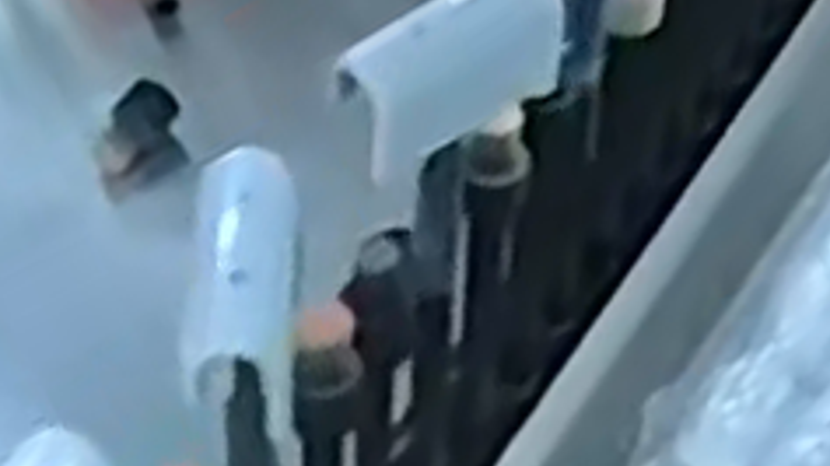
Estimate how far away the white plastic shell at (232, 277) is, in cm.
56.9
